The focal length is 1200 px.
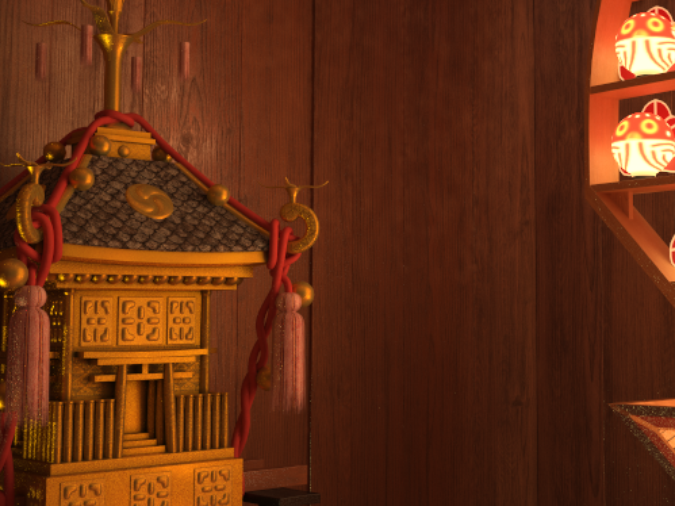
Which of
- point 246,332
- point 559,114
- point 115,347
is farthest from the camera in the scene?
point 559,114

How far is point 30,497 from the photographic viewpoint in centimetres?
221

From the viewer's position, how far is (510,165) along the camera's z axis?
3.54 m

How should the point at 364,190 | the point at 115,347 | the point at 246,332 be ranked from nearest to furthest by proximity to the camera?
the point at 115,347
the point at 246,332
the point at 364,190

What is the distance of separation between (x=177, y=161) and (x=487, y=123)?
130 cm

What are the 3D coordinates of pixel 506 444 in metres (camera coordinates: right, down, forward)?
(0.49, 0.56, 3.48)

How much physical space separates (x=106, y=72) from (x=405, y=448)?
4.43 feet

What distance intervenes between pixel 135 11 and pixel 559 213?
4.48ft

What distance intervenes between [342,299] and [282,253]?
0.80 m

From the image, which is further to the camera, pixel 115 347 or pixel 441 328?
pixel 441 328

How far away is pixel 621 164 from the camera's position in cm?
253

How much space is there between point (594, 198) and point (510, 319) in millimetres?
991

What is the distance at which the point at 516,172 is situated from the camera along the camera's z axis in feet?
11.7

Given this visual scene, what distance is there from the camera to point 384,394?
3.23m

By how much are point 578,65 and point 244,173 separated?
3.62ft

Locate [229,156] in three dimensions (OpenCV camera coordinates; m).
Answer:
(-0.26, -0.24, 2.98)

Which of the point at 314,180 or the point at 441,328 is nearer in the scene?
the point at 314,180

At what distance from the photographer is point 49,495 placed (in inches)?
85.4

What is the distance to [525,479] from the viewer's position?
3521 mm

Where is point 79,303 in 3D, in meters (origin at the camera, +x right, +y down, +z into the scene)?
(-0.46, 0.09, 2.27)

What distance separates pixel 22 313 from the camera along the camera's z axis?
81.7 inches

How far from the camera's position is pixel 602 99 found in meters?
2.62

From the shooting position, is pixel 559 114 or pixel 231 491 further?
pixel 559 114
